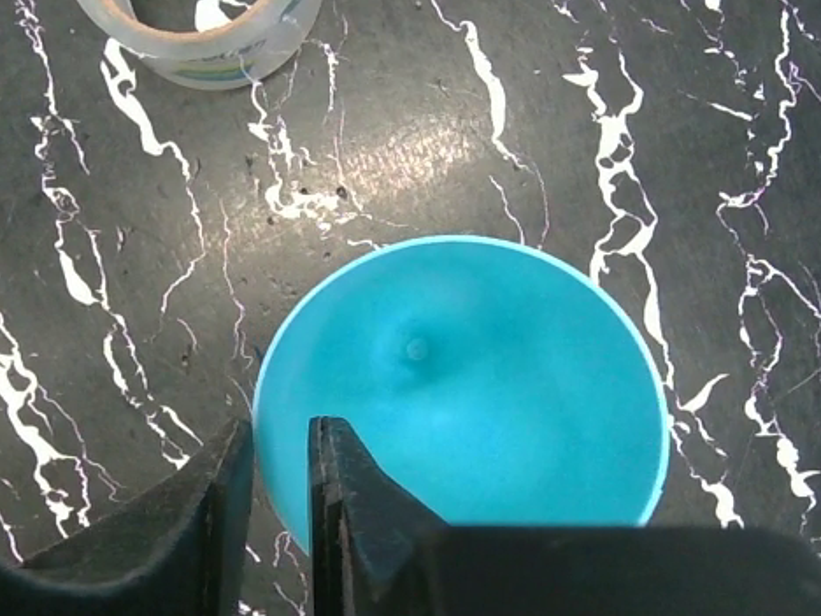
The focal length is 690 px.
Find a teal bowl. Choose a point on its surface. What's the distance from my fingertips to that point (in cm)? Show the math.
Where the fingertips would meet: pixel (279, 428), depth ≈ 14.9 cm
Teal bowl: pixel (423, 378), depth ≈ 20.3 cm
Forward = object depth - fingertip depth = 20.3 - 14.9 = 5.4 cm
Right of the fingertips ≈ 3.9 cm
Down from the fingertips ≈ -0.9 cm
Total distance = √(forward² + right² + down²) = √(5.4² + 3.9² + (-0.9)²) = 6.7 cm
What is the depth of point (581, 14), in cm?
27.8
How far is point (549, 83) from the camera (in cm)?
28.2
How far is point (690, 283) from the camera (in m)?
0.291
